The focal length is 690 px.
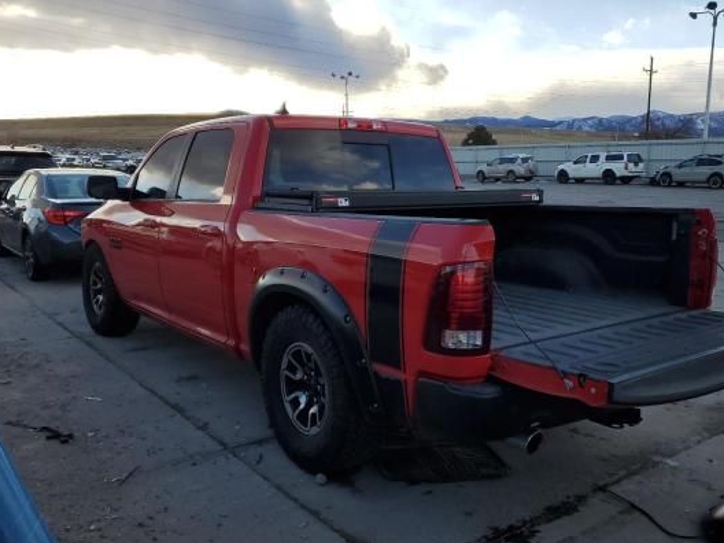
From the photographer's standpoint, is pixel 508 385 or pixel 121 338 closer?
pixel 508 385

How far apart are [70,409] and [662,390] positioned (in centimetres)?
383

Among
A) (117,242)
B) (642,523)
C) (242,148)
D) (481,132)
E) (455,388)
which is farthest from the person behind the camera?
(481,132)

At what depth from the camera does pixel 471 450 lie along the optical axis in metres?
4.04

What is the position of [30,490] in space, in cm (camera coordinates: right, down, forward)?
(-172, 114, 361)

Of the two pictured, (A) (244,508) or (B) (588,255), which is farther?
(B) (588,255)

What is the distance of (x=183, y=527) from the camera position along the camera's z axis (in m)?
3.24

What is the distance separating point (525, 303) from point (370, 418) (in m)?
1.45

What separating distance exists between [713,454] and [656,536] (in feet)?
3.81

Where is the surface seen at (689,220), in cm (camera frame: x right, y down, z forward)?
(184, -29, 385)

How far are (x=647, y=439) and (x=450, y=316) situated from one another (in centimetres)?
227

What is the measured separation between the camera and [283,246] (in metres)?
3.67

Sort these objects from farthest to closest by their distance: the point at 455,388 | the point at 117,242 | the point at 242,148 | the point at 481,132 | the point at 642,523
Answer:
1. the point at 481,132
2. the point at 117,242
3. the point at 242,148
4. the point at 642,523
5. the point at 455,388

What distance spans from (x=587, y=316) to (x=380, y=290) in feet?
4.64

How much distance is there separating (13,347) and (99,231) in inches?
53.6

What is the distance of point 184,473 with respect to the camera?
378 cm

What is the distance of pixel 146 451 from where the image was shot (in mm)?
4061

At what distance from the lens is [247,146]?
167 inches

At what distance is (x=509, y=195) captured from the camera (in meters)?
4.39

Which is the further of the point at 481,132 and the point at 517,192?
the point at 481,132

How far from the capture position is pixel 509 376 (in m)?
2.80

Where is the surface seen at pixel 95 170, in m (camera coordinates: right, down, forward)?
(-4.05, -1.53, 10.61)

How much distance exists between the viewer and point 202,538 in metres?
3.15
